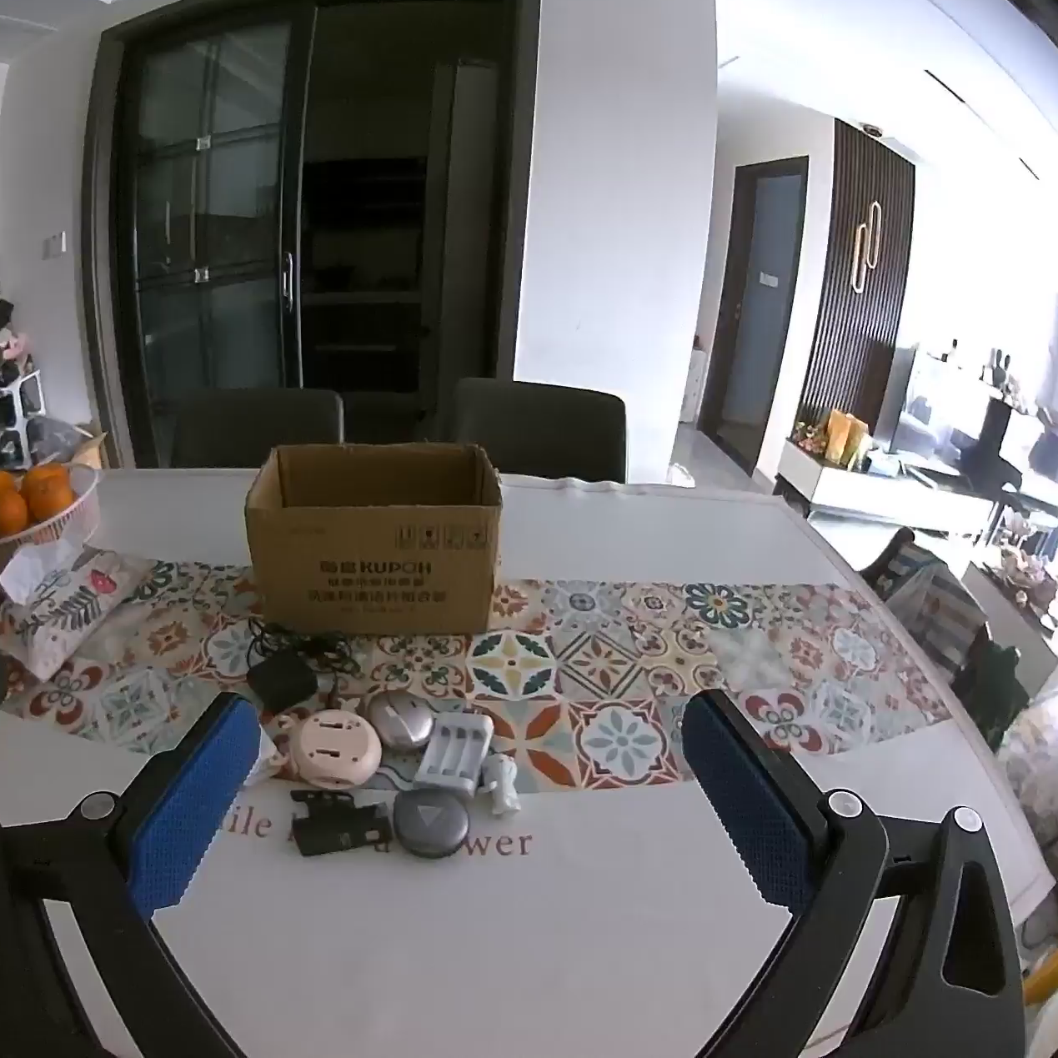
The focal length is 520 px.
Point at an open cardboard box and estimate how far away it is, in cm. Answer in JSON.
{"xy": [373, 558], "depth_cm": 45.2}
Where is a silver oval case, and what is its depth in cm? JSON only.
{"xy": [400, 719], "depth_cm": 39.7}
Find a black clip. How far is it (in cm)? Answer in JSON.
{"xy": [336, 824], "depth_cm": 31.5}
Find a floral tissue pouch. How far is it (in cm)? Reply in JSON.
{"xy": [65, 604], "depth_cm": 43.1}
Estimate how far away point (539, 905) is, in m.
0.29
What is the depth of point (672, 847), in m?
0.33
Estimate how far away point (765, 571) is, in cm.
66.2
